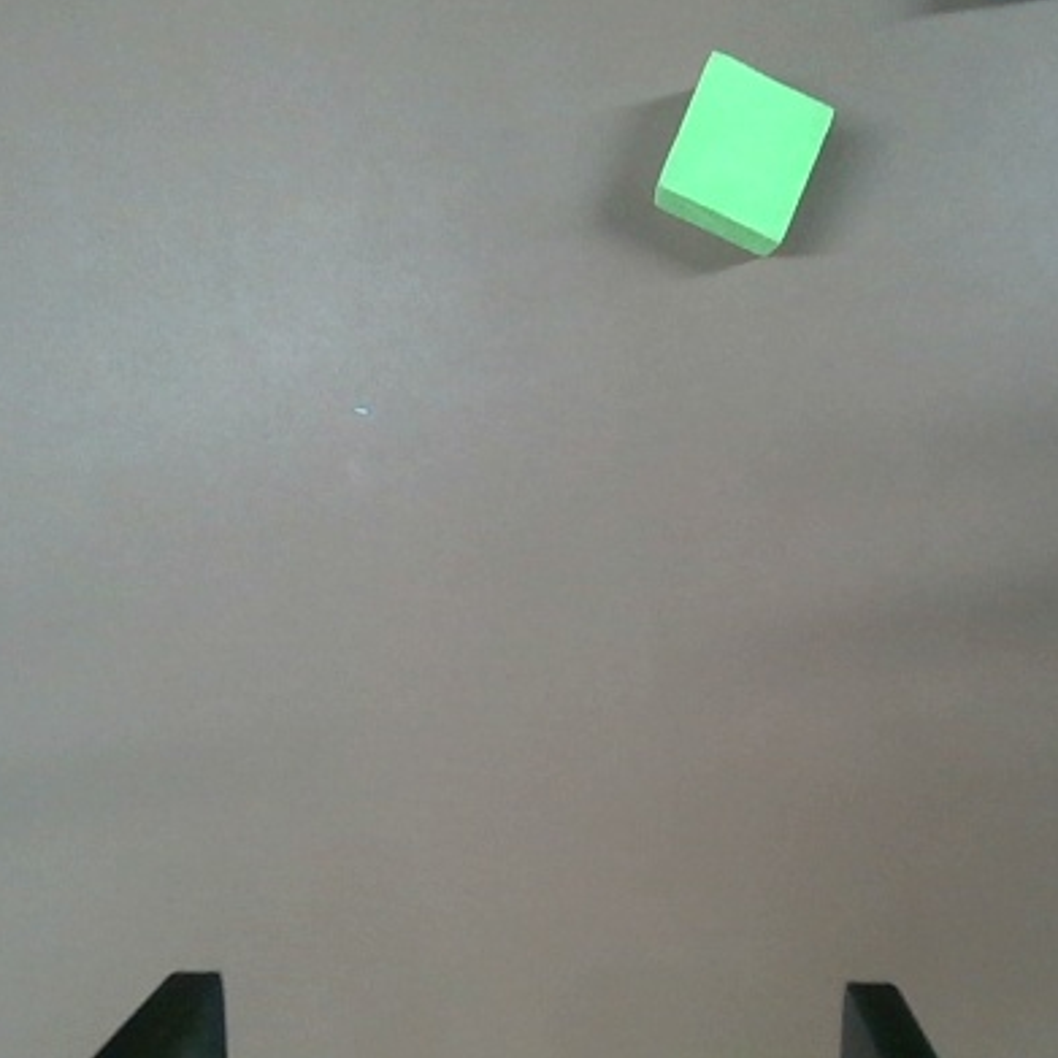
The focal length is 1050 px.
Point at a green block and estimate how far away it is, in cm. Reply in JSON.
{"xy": [740, 166], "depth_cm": 45.6}
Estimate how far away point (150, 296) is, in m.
0.540
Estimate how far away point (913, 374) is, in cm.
53.4
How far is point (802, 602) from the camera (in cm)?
56.7
